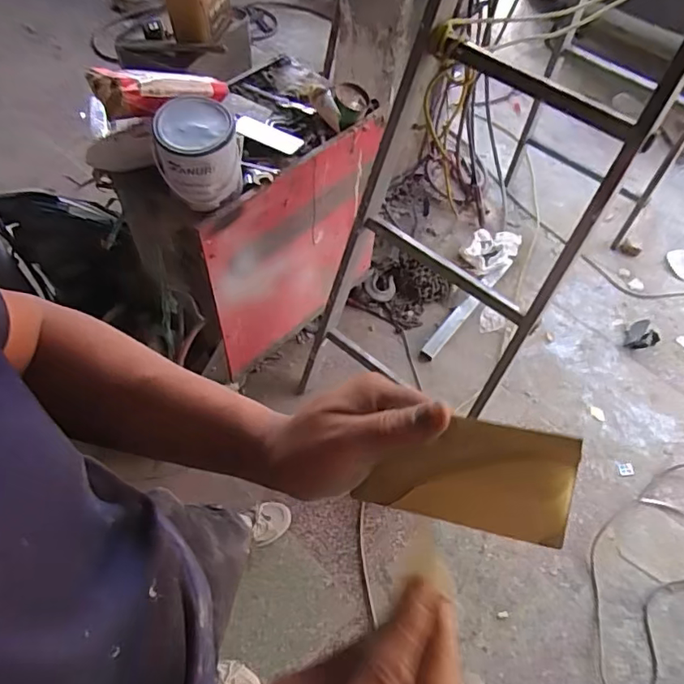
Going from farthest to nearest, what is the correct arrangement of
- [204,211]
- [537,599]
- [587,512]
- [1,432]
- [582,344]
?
[582,344] > [587,512] > [537,599] > [204,211] > [1,432]

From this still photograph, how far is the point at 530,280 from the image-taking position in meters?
2.002

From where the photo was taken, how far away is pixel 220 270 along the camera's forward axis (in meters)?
1.202

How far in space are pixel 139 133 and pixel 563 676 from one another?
1.602 meters

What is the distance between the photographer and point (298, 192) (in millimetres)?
1269

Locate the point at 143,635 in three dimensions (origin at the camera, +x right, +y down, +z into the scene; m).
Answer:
(-0.123, 0.181, 0.325)

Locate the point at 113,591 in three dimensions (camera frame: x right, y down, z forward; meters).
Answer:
(-0.135, 0.147, 0.311)

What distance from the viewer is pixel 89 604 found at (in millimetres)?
290

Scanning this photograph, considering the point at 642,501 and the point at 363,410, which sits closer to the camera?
the point at 363,410

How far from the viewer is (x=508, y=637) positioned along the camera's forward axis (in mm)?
1364

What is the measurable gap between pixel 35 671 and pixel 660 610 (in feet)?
5.370

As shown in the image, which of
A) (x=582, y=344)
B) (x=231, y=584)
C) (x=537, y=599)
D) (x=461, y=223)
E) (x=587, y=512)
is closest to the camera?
(x=231, y=584)

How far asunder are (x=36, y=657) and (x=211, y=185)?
0.937 m

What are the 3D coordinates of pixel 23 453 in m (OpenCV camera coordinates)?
(-0.170, 0.060, 0.283)

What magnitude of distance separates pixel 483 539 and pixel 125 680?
134.6 cm

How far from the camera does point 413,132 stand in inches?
80.08

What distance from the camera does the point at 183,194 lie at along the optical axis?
1.077m

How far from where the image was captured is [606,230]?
2.125 m

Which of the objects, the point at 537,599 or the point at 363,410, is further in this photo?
the point at 537,599

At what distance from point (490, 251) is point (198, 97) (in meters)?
1.288

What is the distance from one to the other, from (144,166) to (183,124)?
0.494 ft

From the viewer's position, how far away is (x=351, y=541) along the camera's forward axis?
1.476 m

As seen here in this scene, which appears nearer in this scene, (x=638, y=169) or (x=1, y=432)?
(x=1, y=432)
